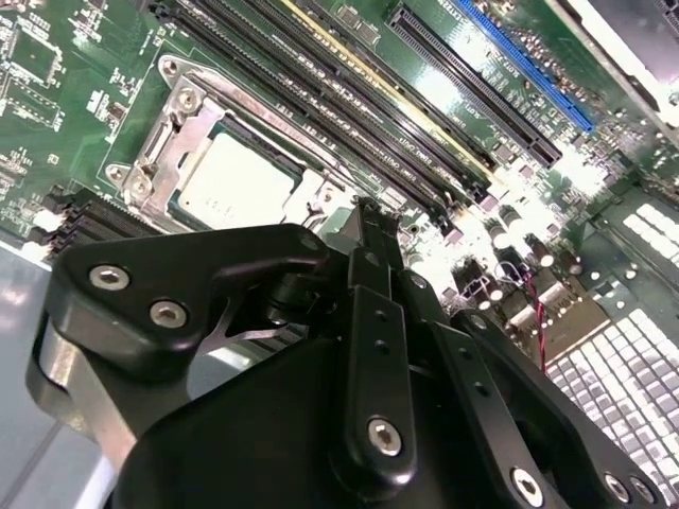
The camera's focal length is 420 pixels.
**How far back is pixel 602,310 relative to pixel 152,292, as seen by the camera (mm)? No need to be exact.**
115 millimeters, approximately.

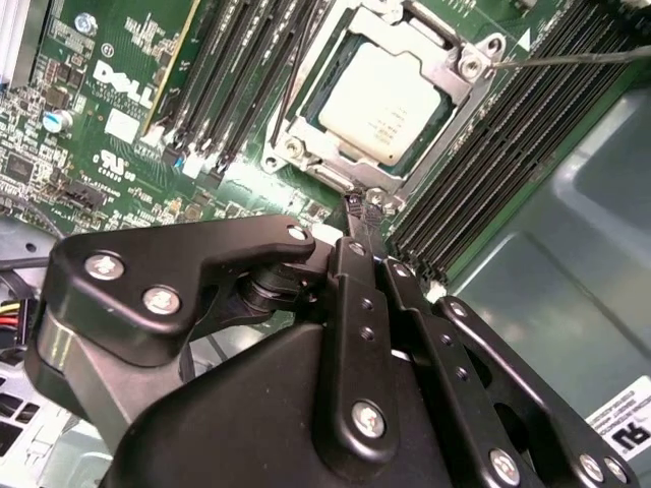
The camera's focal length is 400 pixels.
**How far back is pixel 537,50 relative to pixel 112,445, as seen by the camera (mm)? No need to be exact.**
105 millimeters, approximately.

